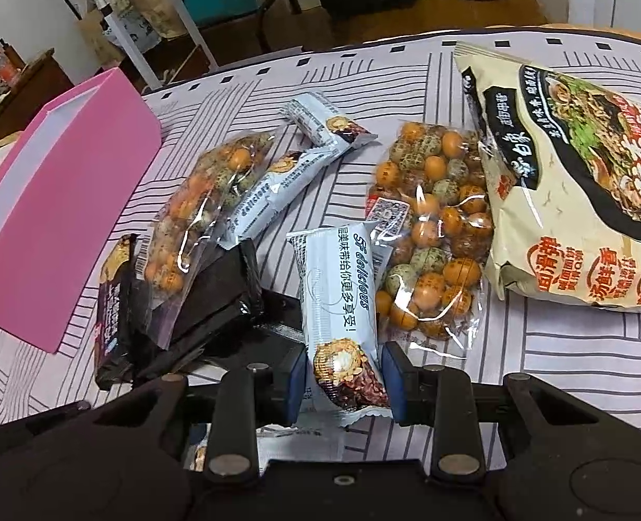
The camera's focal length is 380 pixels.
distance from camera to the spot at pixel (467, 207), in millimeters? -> Roughly 217 millimeters from the viewpoint.
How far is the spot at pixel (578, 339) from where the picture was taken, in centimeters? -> That's 17.0 centimeters.
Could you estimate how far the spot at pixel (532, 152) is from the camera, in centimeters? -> That's 16.0 centimeters.
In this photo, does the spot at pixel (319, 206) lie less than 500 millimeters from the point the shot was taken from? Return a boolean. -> true
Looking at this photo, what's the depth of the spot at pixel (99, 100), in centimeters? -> Close to 32.7 centimeters.
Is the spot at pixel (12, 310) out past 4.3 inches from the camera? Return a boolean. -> true
